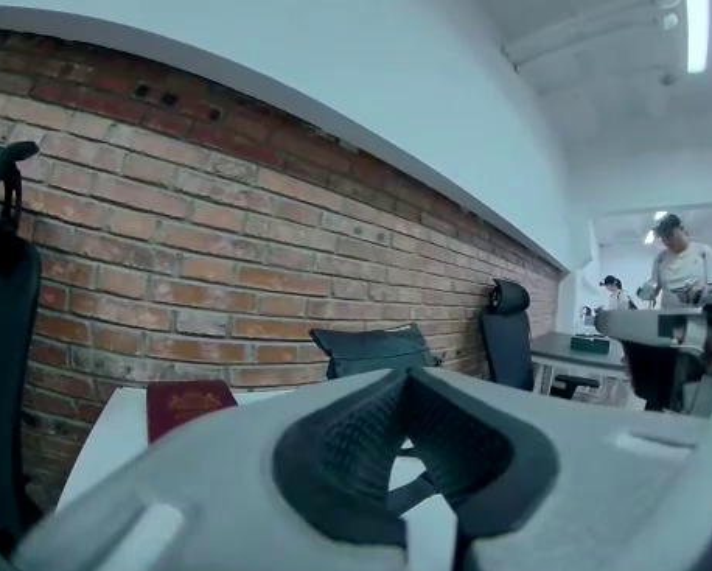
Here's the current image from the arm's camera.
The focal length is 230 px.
Could you estimate how far pixel [331, 84] is from the camera, in mm?
438 millimeters

For this image, determine the depth of pixel [566, 388]. Use mm.
914 millimeters

So how much further back is pixel [492, 49] than pixel [302, 142], then, in mm?
295 millimeters

Which one is farther, camera-wise: pixel [619, 190] or pixel [358, 240]?
pixel [619, 190]

Give me the depth of pixel [535, 89]. Use mm.
1306 millimeters

